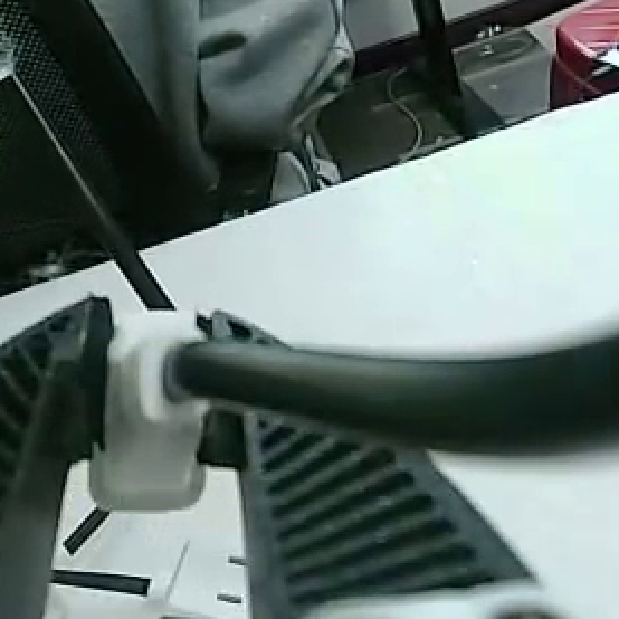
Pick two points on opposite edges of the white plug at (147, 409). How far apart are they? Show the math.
Physical span ~ 1.2 cm
Edges: (107, 407), (207, 414)
Span in the image = sqrt((207 - 107)**2 + (414 - 407)**2) = 100 px
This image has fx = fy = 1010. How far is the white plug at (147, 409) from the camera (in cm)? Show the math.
Depth = focal length * physical span / span in the image = 1010 * 1.2 / 100 = 12.1 cm
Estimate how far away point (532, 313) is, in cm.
34.6
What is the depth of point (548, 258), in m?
0.367
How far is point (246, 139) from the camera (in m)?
0.630
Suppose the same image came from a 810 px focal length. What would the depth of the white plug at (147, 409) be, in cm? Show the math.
Depth = focal length * physical span / span in the image = 810 * 1.2 / 100 = 9.7 cm
